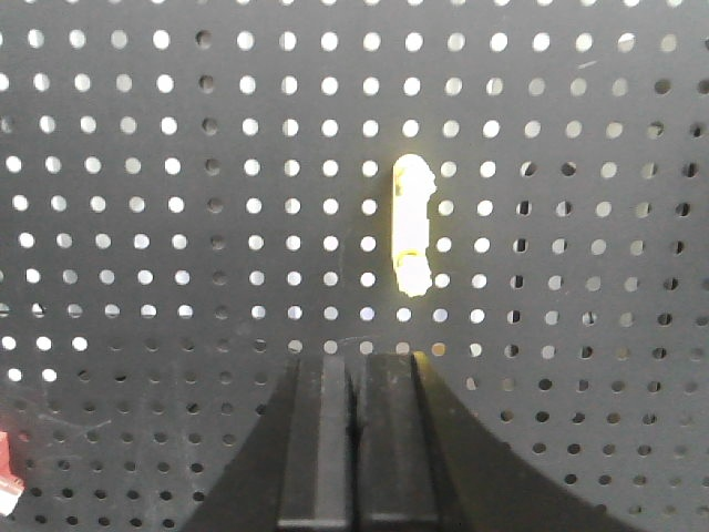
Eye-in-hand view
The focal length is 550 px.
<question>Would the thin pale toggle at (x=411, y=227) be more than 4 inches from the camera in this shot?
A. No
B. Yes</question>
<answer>B</answer>
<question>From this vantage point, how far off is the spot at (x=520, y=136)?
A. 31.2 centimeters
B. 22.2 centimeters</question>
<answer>B</answer>
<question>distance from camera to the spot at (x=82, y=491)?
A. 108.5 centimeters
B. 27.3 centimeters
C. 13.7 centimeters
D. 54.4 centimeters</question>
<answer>B</answer>
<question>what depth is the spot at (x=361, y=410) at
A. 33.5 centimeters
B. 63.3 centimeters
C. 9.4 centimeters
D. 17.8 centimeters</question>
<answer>C</answer>
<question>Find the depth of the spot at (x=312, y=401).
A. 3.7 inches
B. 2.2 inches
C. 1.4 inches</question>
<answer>A</answer>
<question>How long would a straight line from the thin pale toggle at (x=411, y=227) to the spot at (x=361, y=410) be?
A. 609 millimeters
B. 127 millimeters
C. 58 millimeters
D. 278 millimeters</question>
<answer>B</answer>
